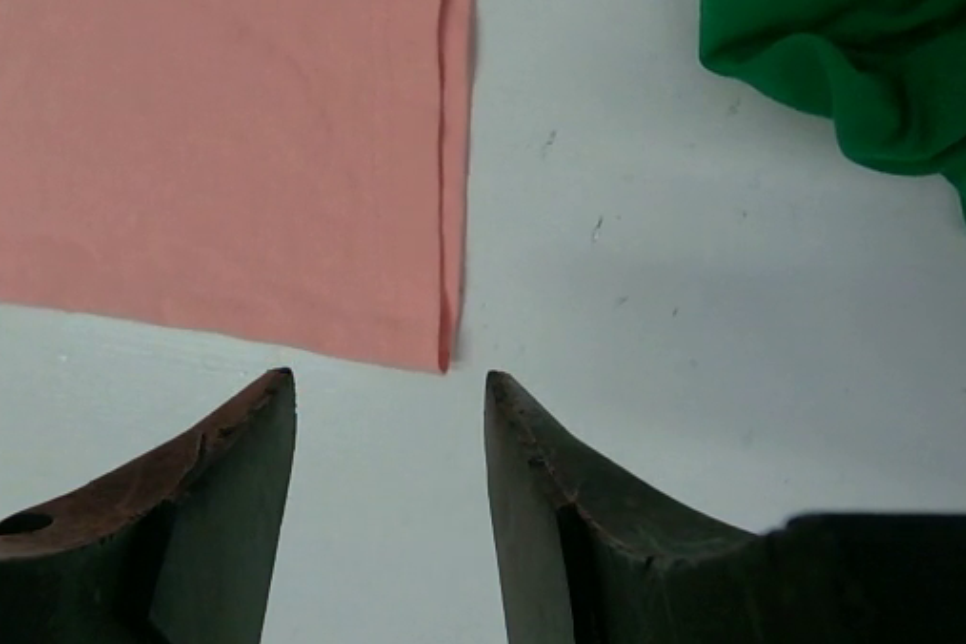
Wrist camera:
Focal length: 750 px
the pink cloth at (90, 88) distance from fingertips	8 inches
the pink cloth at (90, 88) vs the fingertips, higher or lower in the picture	higher
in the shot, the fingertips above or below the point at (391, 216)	below
